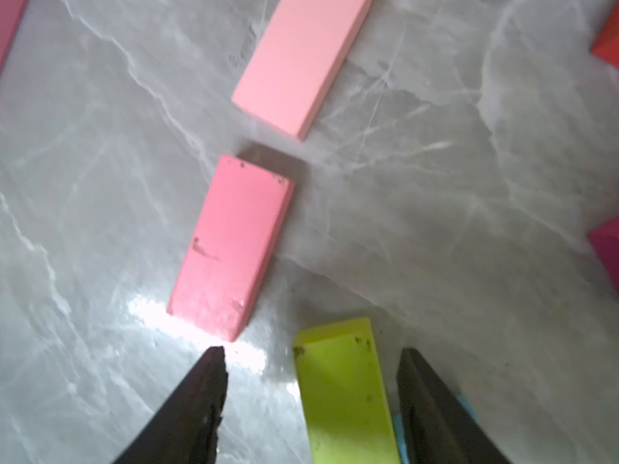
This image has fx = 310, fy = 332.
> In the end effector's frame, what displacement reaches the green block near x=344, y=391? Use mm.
11 mm to the right, 21 mm down and 6 mm forward from the fingertips.
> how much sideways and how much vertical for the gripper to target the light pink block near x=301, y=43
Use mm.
5 mm to the left and 81 mm up to line up with the light pink block near x=301, y=43.
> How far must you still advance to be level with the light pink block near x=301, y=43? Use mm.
64 mm or so.
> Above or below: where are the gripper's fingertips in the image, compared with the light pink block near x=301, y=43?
The gripper's fingertips appear below the light pink block near x=301, y=43 in the image.
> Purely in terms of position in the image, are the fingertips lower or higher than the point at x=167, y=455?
The fingertips are higher in the image.
